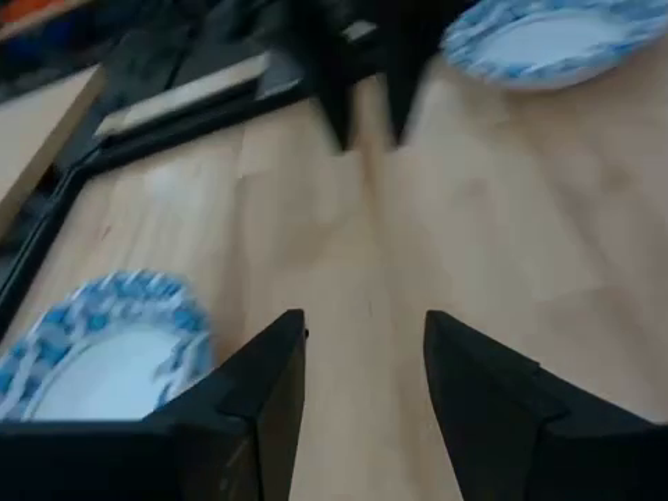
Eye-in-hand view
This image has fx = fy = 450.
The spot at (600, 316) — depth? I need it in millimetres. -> Approx. 256 millimetres.
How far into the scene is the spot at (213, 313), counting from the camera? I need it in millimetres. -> Approx. 363 millimetres.
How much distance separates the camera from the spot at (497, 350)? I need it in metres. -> Approx. 0.084 metres.
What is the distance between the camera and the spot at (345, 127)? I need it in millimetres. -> Approx. 257 millimetres.
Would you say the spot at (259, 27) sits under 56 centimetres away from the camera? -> Yep.
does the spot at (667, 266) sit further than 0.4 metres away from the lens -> Nope.
